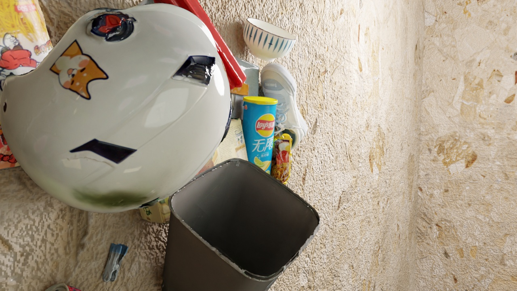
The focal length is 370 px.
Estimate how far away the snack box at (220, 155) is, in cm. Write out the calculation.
Endpoints: (142, 218), (241, 123)
True size ~ 24.8 cm
Size in the image = sqrt((241 - 142)**2 + (218 - 123)**2) = 137 px
Depth = focal length * true size / size in the image = 370 * 24.8 / 137 = 67.0 cm
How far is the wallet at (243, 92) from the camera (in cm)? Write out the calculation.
Endpoints: (238, 58), (237, 118)
True size ~ 13.0 cm
Size in the image = sqrt((238 - 237)**2 + (118 - 58)**2) = 60 px
Depth = focal length * true size / size in the image = 370 * 13.0 / 60 = 80.2 cm
